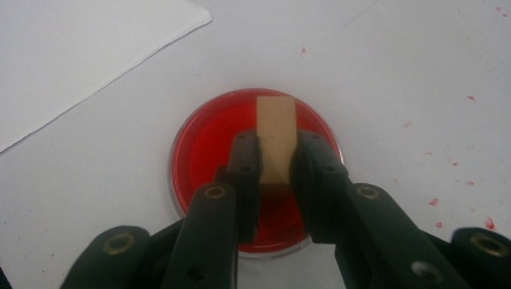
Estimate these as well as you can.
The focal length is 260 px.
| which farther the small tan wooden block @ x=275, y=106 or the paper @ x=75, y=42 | The paper |
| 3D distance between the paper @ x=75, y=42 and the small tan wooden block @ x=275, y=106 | 13.5 cm |
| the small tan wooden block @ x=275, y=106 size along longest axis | 3.2 cm |
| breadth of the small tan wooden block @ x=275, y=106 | 1.3 cm |
